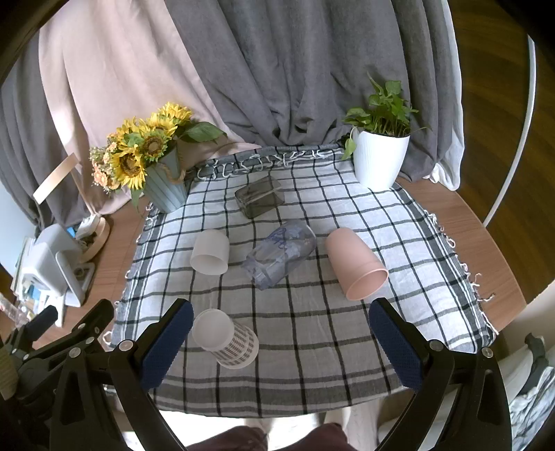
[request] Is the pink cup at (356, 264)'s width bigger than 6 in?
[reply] no
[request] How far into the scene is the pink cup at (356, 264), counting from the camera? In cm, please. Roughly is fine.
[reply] 29 cm
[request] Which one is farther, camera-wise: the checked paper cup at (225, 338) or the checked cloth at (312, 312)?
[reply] the checked cloth
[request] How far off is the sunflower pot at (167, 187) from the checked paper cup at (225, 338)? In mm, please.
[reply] 415 mm
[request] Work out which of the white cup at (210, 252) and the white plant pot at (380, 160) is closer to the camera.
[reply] the white cup
